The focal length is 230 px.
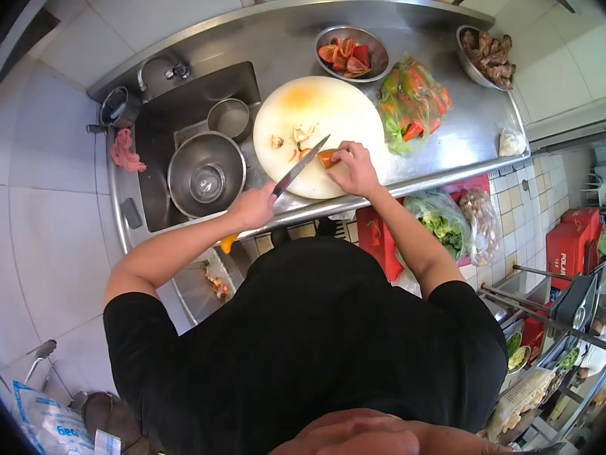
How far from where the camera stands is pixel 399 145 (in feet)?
2.12

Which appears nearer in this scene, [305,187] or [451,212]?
[305,187]

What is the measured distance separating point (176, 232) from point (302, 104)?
1.579ft

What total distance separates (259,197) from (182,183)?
26.09 inches

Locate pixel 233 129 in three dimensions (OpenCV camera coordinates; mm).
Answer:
(-326, -449, 984)

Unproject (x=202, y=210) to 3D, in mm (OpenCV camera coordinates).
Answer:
(-458, -74, 1001)

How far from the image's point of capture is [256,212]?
1.502 feet

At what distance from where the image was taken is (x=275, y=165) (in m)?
0.61

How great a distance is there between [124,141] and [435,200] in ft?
4.08

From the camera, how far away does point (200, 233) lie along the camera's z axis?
15.58 inches

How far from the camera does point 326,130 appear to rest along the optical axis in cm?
60.7

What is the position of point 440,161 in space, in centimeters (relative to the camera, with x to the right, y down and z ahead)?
(48.6, -22.7, 69.8)

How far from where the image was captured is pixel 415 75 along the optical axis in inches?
21.57

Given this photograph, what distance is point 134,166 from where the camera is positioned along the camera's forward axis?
0.66m

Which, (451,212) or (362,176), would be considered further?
(451,212)

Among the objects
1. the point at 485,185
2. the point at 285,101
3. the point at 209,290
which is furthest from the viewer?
the point at 209,290

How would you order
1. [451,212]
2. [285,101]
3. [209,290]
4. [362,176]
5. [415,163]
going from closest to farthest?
[362,176]
[285,101]
[415,163]
[451,212]
[209,290]

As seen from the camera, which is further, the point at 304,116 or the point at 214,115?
the point at 214,115

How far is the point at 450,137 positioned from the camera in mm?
695

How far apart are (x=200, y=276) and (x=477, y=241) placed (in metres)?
1.33

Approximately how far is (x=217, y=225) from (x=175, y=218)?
0.64m

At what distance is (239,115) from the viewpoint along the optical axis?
934 millimetres

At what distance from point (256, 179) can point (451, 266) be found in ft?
2.82
